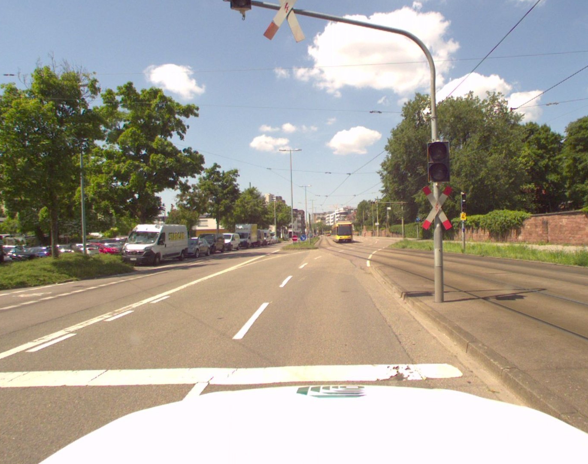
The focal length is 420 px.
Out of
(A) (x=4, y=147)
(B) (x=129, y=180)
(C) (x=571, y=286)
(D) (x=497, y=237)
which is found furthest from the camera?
(D) (x=497, y=237)

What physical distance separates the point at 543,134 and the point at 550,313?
76.2 meters

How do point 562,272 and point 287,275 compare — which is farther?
point 287,275

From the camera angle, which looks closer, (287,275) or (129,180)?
(287,275)

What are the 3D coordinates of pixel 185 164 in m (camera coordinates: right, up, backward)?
(-7.28, 4.54, -29.03)

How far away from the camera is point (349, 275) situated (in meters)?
14.3

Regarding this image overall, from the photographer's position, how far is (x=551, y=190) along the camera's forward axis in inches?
2644

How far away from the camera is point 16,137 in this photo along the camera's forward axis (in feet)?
59.5

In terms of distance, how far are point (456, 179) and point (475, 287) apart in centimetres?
3749

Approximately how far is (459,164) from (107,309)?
40.8 meters

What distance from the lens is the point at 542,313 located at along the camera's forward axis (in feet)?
20.8

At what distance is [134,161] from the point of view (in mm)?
29851

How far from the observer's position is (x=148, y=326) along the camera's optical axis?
7.23 meters

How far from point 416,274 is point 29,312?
1008 centimetres

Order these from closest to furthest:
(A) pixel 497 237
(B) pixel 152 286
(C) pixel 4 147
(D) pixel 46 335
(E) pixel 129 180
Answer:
1. (D) pixel 46 335
2. (B) pixel 152 286
3. (C) pixel 4 147
4. (E) pixel 129 180
5. (A) pixel 497 237

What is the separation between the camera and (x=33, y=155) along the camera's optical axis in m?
19.4

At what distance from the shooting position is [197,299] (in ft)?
33.4

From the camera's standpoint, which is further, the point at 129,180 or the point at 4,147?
the point at 129,180

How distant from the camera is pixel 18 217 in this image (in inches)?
2123

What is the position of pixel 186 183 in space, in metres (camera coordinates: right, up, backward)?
(-8.69, 3.93, -35.16)

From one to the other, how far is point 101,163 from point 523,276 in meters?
26.5

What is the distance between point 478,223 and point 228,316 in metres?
35.2

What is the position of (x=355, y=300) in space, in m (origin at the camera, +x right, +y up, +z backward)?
(1.39, -1.49, -9.08)
